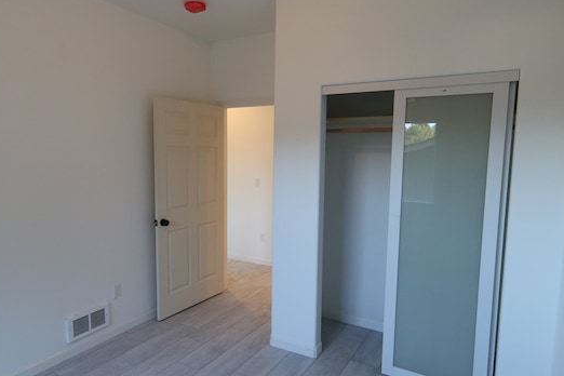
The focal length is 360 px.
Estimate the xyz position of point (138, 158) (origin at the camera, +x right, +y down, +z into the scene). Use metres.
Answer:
(-1.29, -0.27, 3.20)

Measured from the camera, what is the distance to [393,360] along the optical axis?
2580mm

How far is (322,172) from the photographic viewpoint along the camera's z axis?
2.74m

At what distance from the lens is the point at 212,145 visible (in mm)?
3797

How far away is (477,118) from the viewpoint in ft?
7.42

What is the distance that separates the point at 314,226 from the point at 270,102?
1482 mm

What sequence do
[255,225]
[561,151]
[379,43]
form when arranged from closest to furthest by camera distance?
[561,151], [379,43], [255,225]

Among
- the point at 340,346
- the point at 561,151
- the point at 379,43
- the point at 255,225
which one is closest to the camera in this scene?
the point at 561,151

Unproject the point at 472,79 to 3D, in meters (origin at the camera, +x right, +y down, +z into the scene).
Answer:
(1.12, -0.64, 2.21)

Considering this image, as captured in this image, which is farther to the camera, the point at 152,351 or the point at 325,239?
the point at 325,239

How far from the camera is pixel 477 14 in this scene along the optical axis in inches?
85.6

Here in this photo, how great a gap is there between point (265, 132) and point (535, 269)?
354 cm

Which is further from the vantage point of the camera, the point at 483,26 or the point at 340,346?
the point at 340,346

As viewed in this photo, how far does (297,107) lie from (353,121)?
69 cm

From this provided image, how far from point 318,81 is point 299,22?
0.47 metres

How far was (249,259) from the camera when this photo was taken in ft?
17.4

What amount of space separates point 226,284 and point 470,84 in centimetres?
319

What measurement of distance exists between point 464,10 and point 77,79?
8.68ft

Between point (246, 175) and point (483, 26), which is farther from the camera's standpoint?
point (246, 175)

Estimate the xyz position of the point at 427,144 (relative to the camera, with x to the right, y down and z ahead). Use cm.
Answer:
(93, -28, 240)

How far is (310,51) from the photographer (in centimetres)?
266

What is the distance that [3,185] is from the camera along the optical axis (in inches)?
87.7

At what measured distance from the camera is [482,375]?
2.32m
